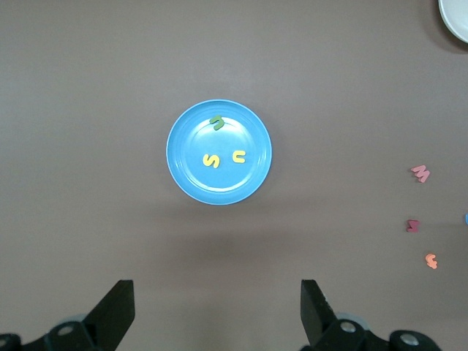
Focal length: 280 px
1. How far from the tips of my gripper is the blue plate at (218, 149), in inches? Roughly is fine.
Close to 16 inches.
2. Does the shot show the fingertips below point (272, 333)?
No.
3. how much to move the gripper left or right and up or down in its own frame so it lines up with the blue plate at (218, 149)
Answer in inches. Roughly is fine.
Shift 1 inch left and 3 inches up.
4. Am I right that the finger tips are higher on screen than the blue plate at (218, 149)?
No.
